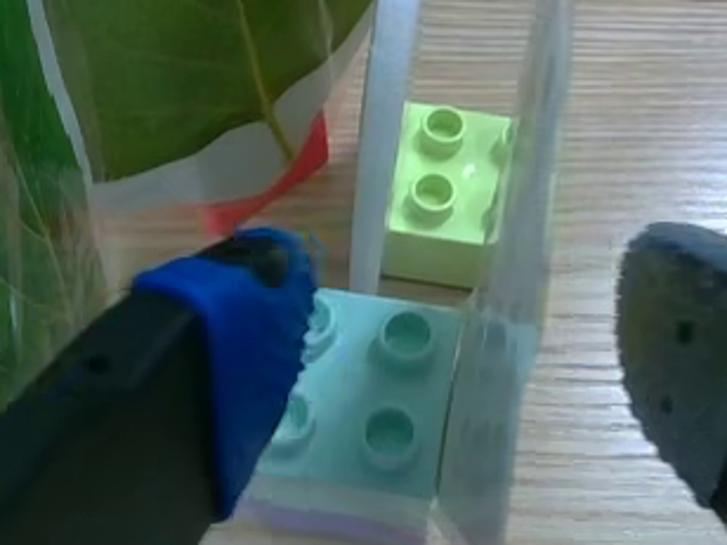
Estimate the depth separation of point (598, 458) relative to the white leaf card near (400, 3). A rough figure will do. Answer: around 54 millimeters
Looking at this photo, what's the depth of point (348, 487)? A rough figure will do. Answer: around 150 millimeters
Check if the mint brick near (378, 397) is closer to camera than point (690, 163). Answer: yes
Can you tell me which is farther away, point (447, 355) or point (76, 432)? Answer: point (447, 355)
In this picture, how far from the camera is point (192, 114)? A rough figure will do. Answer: around 173 millimeters
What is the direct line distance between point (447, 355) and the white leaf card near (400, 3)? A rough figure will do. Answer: around 61 millimeters
